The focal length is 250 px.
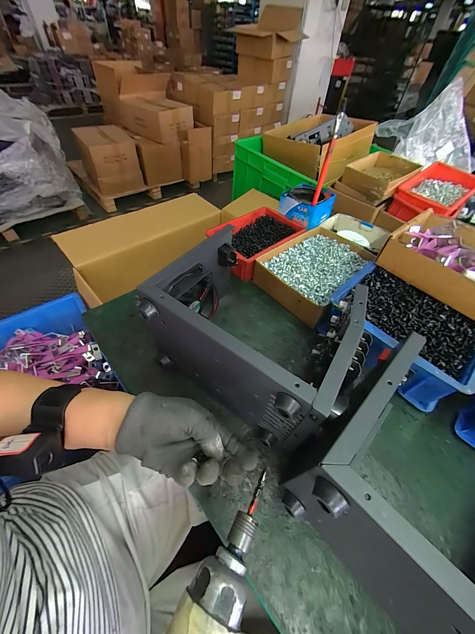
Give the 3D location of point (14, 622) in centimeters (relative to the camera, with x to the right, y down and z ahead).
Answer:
(-17.1, 23.4, 19.0)

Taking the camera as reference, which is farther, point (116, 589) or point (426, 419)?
point (426, 419)

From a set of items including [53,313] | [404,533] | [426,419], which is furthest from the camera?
[53,313]

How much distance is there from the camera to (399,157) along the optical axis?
738 millimetres

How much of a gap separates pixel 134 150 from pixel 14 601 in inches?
105.66

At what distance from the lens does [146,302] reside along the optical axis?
27.1 cm

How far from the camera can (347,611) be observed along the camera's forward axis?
237mm

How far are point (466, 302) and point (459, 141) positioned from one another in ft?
2.337

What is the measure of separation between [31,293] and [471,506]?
2.199 meters

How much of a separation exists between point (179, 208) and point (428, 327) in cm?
81.9

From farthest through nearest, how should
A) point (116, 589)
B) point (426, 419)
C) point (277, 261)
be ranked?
point (277, 261)
point (426, 419)
point (116, 589)

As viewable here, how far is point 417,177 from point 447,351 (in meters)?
0.582

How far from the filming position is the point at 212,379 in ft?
1.016

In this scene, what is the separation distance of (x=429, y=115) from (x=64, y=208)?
7.617ft

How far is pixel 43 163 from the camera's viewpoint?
1738mm

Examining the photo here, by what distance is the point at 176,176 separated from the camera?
7.749 ft

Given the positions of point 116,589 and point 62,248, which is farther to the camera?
point 62,248

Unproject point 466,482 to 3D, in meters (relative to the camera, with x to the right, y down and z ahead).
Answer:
(0.291, 0.210, 0.313)

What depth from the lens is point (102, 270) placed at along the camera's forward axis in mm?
730

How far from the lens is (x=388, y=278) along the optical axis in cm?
43.6

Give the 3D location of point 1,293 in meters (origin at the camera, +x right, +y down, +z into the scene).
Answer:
(-1.592, -0.161, 1.663)

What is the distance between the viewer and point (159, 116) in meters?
2.152

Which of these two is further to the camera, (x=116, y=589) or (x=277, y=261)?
(x=277, y=261)
